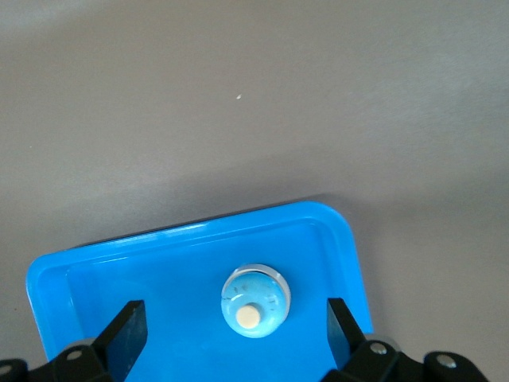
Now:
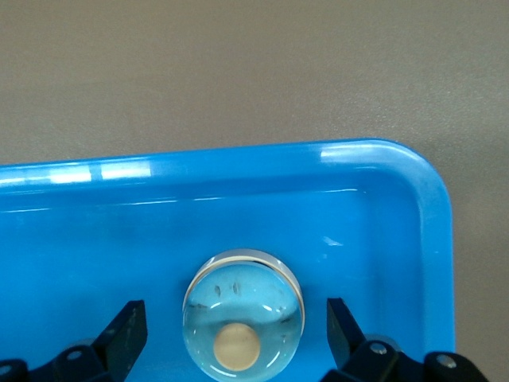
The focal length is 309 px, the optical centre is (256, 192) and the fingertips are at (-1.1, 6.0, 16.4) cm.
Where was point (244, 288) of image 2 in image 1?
[249, 287]
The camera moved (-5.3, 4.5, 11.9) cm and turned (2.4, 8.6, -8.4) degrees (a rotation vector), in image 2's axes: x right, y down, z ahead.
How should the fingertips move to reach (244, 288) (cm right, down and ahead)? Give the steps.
In image 1: (249, 287)
Lens distortion: small
With the camera's turn undone = (249, 287) rotated by (-2.4, -8.6, 8.4) degrees = (186, 298)
Shift in x = 186 - 244 = -58 px
Pixels from centre = 186 - 256 = -70 px
Depth = (focal length * move right - pixels from centre * move ahead) / shift = (309 * (-5.3) - (-70) * 11.9) / (-58) = (-1637.7 - (-833)) / (-58) = -804.7 / (-58) = 13.9 cm
Right of the camera = (x - centre x) * depth / focal length = (244 - 256) * 13.9 / 309 = -0.5 cm
Down from the camera = (y - centre y) * depth / focal length = (288 - 192) * 13.9 / 309 = 4.3 cm
From the fingertips = (right, down, depth) - fingertips = (-0.5, 4.3, 13.9) - (-1.1, 6.0, 16.4) = (0.6, -1.7, -2.5) cm
Between the fingers? no
